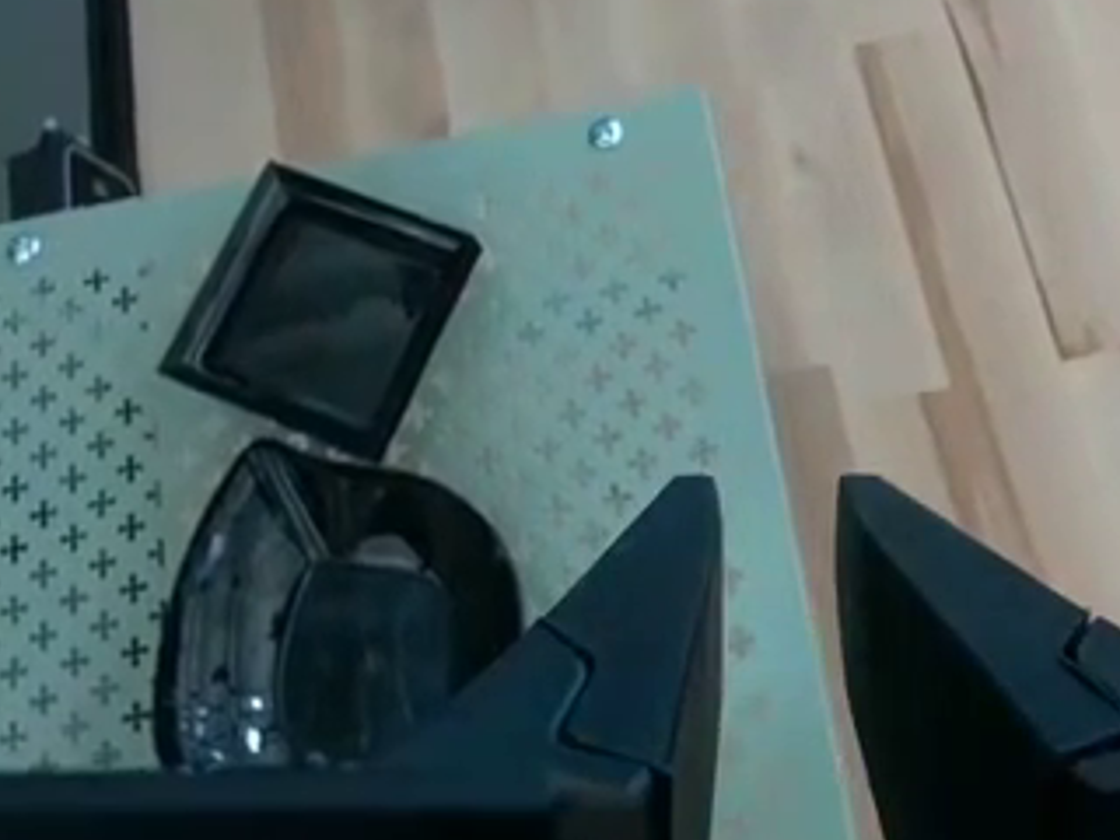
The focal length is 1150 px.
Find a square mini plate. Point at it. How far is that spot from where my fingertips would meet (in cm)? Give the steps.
Where the fingertips would meet: at (808, 537), depth ≈ 10.9 cm
Square mini plate: at (337, 274), depth ≈ 29.9 cm
Ahead = object depth - fingertip depth = 29.9 - 10.9 = 19.0 cm
Right of the fingertips ≈ -10.5 cm
Down from the fingertips ≈ -3.6 cm
Total distance = √(ahead² + right² + down²) = √(19.0² + (-10.5)² + (-3.6)²) = 22.0 cm
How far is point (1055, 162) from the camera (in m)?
0.469
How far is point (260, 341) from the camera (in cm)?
29.6
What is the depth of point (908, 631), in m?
0.086
